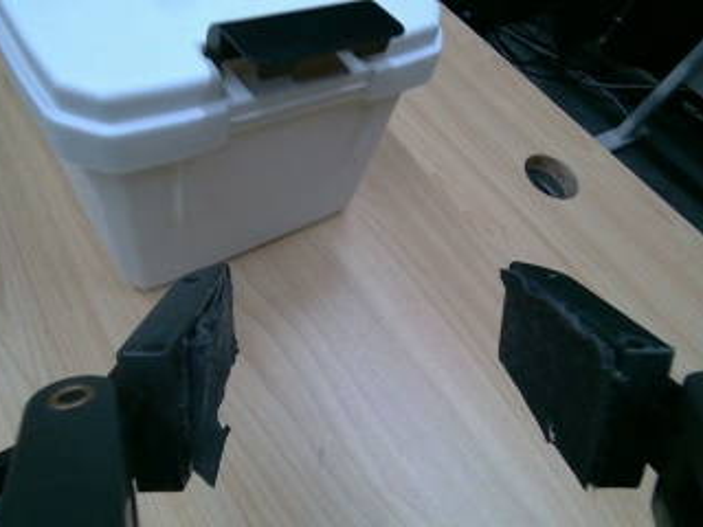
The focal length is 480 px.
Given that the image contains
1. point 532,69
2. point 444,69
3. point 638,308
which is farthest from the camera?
point 532,69

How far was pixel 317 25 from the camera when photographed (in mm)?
168

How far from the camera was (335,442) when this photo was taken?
0.25 m

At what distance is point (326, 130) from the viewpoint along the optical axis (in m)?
0.23

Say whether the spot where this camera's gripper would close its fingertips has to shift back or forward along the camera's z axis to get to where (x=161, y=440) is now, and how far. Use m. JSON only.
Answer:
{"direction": "back", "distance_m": 0.044}

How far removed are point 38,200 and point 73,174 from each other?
0.202 feet

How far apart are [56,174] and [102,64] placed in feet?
0.57

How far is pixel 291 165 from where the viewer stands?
0.23 meters

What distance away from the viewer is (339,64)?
7.63 inches

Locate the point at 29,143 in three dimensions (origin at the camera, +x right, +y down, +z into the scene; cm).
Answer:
(-20.5, -7.6, 29.1)

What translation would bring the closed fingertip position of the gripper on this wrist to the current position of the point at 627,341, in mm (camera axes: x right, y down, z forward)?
(37, 3, -42)

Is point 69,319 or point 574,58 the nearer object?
point 69,319

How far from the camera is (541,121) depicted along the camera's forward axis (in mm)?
443

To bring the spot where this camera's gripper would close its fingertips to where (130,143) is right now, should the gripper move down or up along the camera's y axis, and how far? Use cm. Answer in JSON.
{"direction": "up", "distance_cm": 4.8}

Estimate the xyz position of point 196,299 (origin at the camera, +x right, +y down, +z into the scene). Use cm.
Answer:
(-2.8, 0.6, 8.4)

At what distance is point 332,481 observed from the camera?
9.38 inches

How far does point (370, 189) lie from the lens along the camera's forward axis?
346mm

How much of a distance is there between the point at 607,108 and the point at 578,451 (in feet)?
5.92

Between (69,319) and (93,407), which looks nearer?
(93,407)

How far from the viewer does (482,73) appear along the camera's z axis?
1.504 feet

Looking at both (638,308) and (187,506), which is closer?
(187,506)

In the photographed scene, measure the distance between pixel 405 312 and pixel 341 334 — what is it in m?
0.04

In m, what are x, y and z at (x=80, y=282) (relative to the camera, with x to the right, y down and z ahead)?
(-0.150, 0.010, 0.255)

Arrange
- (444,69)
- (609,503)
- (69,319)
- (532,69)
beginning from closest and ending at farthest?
1. (69,319)
2. (609,503)
3. (444,69)
4. (532,69)

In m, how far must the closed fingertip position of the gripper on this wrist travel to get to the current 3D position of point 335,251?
0.20

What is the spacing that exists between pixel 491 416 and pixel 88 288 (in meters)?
0.24

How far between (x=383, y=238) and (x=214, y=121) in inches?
6.96
